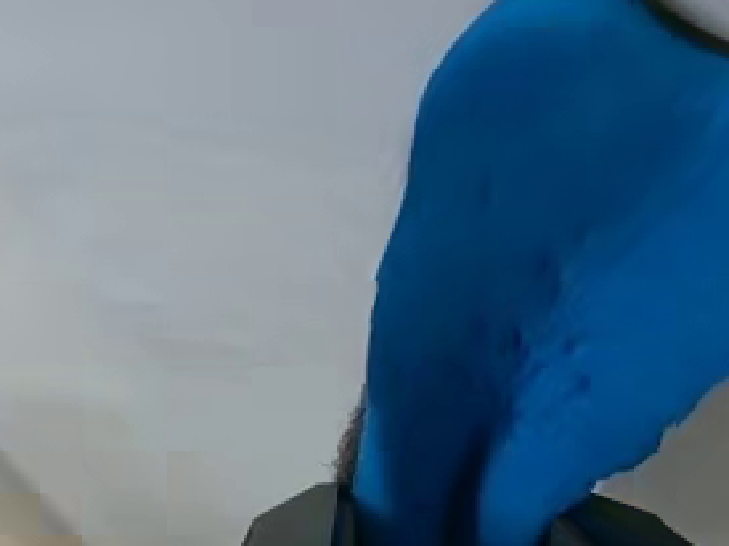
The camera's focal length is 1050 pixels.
[request] What distance is there between the surface at column 642, row 250 and the surface at column 406, row 367 (centimetres)? No need to be exact.
[reply] 2 centimetres
[request] What's the depth to the surface at column 597, row 388 (centimetres)? No need to be exact.
[reply] 9 centimetres
[request] How far away does the surface at column 417, row 255 sit from the point where this was shot (centimetres)? No need to be exact.
[reply] 8 centimetres
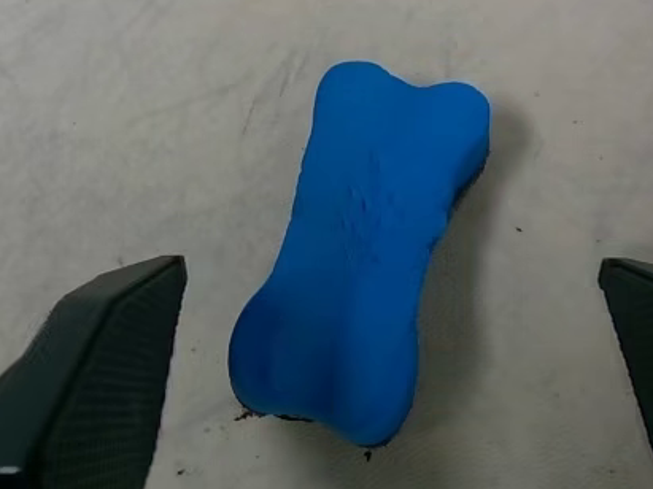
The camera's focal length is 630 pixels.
[request] What distance is there between the surface at column 19, row 50 and the surface at column 641, row 289 (centimetres)? No need to be exact.
[reply] 17 centimetres
[request] What's the depth to the surface at column 65, row 405 (centimetres)? No need to be exact.
[reply] 6 centimetres
[request] How far away does the surface at column 19, row 50 sit from the point where this was shot (centimetres)? No need to be exact.
[reply] 17 centimetres
